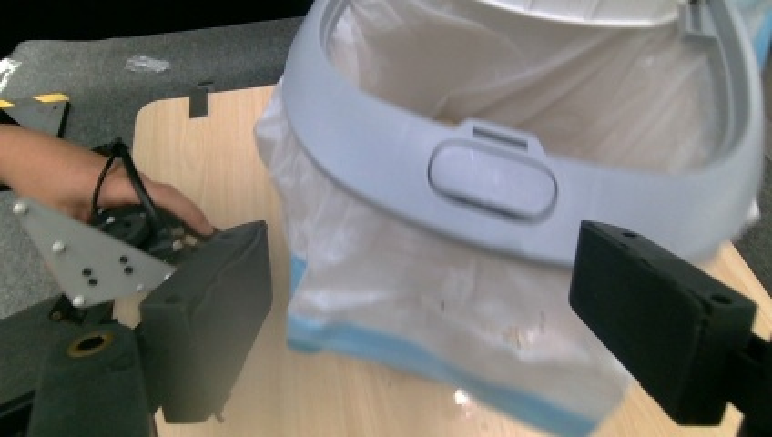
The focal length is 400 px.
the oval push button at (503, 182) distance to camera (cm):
12.7
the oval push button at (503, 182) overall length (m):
0.040
